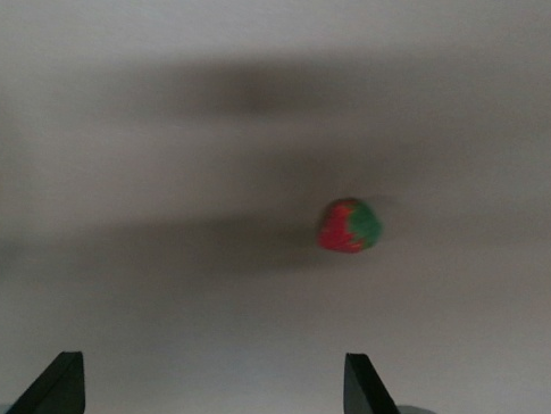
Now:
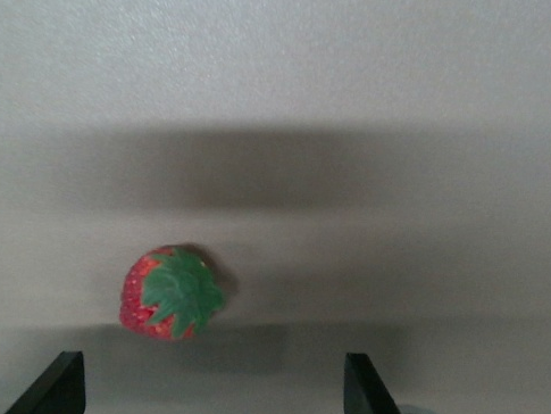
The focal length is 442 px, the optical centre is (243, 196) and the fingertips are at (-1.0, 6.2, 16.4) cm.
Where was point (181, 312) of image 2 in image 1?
[368, 236]
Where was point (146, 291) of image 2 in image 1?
[350, 225]
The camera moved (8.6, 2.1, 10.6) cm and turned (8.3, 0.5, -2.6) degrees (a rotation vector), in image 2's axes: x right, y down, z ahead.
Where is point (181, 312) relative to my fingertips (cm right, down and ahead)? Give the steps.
Match in image 1: (368, 236)
Lens distortion: small
Corrected for the turn = (368, 236) rotated by (-8.3, -0.5, 2.6) degrees = (363, 307)
Parallax in x = 363 - 181 = 182 px
Pixels from centre = 363 - 243 = 120 px
Depth = (focal length * move right - pixels from centre * move ahead) / parallax = (442 * 8.6 - 120 * 10.6) / 182 = (3801.2 - 1272) / 182 = 2529.2 / 182 = 13.9 cm
Right of the camera = (x - centre x) * depth / focal length = (181 - 243) * 13.9 / 442 = -1.9 cm
Down from the camera = (y - centre y) * depth / focal length = (312 - 196) * 13.9 / 442 = 3.6 cm
From the fingertips = (right, down, depth) - fingertips = (-1.9, 3.6, 13.9) - (-1.0, 6.2, 16.4) = (-0.9, -2.6, -2.5) cm
Between the fingers? no
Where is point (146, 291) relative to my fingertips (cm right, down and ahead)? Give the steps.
Match in image 1: (350, 225)
Lens distortion: small
Corrected for the turn = (350, 225) rotated by (-8.3, -0.5, 2.6) degrees = (345, 295)
Parallax in x = 345 - 146 = 199 px
Pixels from centre = 345 - 243 = 102 px
Depth = (focal length * move right - pixels from centre * move ahead) / parallax = (442 * 8.6 - 102 * 10.6) / 199 = (3801.2 - 1081.2) / 199 = 2720 / 199 = 13.7 cm
Right of the camera = (x - centre x) * depth / focal length = (146 - 243) * 13.7 / 442 = -3.0 cm
Down from the camera = (y - centre y) * depth / focal length = (291 - 196) * 13.7 / 442 = 2.9 cm
From the fingertips = (right, down, depth) - fingertips = (-3.0, 2.9, 13.7) - (-1.0, 6.2, 16.4) = (-2.0, -3.3, -2.7) cm
Between the fingers? no
